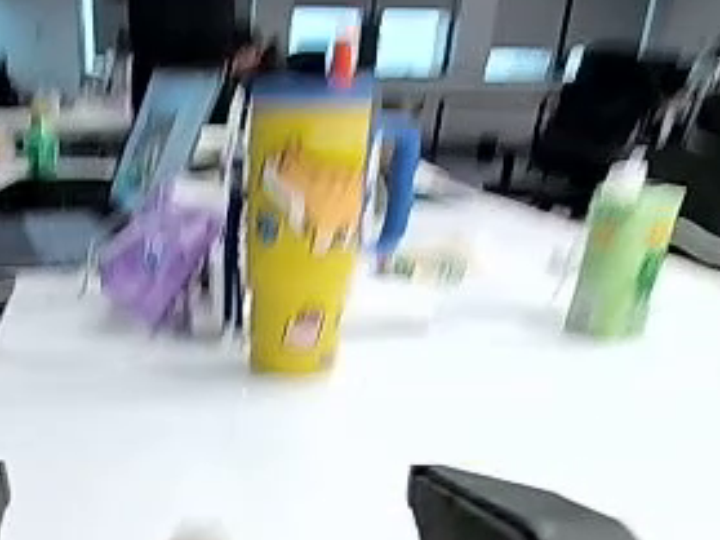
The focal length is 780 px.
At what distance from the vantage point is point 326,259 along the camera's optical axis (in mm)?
572

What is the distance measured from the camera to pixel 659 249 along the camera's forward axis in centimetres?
72.9

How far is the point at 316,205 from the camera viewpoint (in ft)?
1.83

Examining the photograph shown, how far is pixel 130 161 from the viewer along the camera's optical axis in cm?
113.7

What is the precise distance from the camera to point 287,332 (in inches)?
22.89

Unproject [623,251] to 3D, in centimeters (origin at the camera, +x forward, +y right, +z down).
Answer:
(72.1, 21.1, -0.9)

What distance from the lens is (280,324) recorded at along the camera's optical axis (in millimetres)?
582

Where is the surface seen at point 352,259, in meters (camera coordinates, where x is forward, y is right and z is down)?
(0.592, -0.006, -0.007)

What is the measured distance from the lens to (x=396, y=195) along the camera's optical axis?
639 millimetres

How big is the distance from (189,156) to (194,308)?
0.32 m

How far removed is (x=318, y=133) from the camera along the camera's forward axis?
549 mm

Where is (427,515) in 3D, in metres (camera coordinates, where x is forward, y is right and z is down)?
(0.095, 0.009, 0.030)

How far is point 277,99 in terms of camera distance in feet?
1.81
